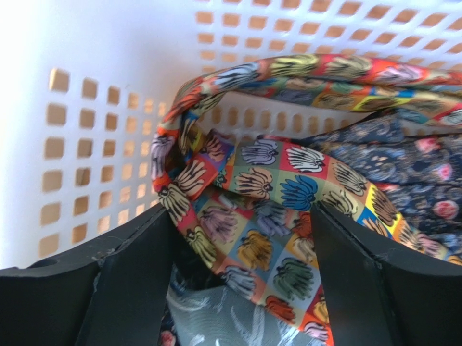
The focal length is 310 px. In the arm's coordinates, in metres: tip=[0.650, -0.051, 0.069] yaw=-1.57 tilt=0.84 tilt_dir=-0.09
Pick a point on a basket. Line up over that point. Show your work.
Basket: pixel (14, 144)
Spot straight below the gripper: (244, 207)
Error right in the picture ≈ -0.067 m
Error up in the picture ≈ 0.028 m
Picture right, in the arm's axes = (cos(yaw), sin(yaw)) = (cos(-1.57), sin(-1.57)) = (0.001, -1.000)
Picture up, in the arm's axes = (-sin(yaw), cos(yaw)) = (1.000, 0.001)
Move = error right × picture right + error up × picture up = -0.067 × (0.001, -1.000) + 0.028 × (1.000, 0.001) = (0.028, 0.067) m
Target = tip + move = (0.650, -0.051) + (0.028, 0.067) = (0.678, 0.016) m
Distance to move = √(0.028² + 0.067²) = 0.073 m
Lined up to begin with (within 0.02 m)? 0.073 ≥ 0.02, so no
